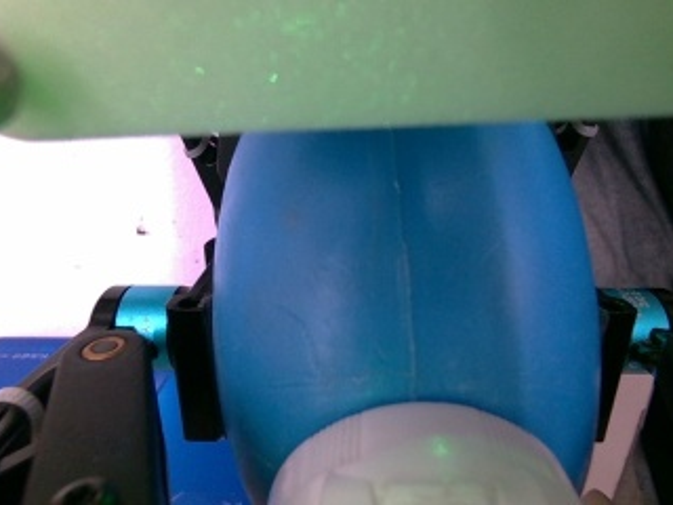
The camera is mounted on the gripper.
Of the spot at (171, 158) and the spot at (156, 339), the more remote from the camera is the spot at (171, 158).
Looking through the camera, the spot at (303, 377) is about 6.3 cm away.
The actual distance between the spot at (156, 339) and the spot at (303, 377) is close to 3.6 cm.
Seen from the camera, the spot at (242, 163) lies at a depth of 7.6 cm.
